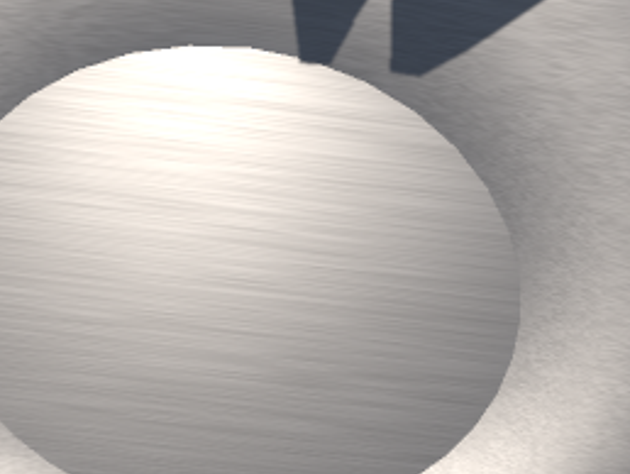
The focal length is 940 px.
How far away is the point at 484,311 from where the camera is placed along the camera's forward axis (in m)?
0.204

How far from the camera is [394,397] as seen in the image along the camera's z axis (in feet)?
0.714

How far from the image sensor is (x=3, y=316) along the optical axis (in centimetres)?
20.8

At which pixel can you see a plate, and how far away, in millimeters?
(223, 213), 193 millimeters

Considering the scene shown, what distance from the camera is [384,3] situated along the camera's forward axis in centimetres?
16.3
